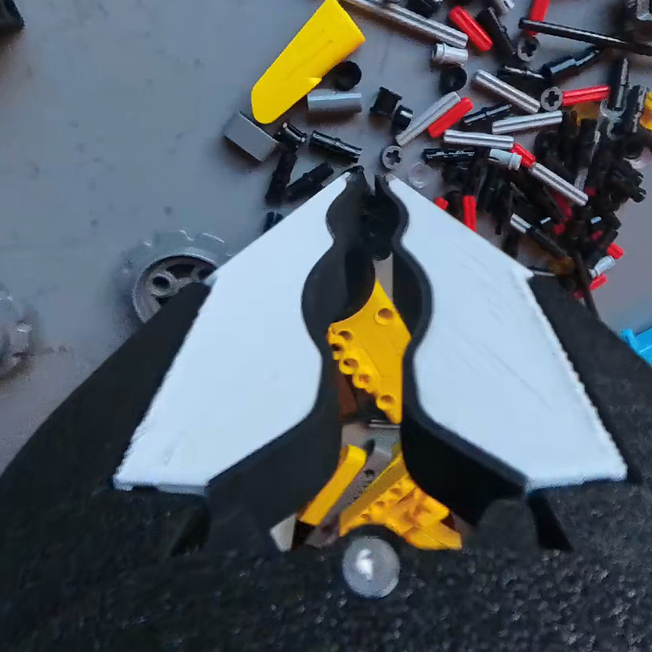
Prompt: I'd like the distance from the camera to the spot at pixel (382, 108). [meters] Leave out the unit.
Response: 0.145

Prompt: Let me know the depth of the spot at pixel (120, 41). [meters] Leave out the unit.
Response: 0.138

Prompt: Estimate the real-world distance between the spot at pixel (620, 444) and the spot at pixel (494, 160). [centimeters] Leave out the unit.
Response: 11.3

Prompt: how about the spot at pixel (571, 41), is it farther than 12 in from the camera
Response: No.

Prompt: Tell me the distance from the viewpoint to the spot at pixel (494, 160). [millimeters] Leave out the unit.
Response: 156

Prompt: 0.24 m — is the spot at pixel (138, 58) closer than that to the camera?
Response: Yes.

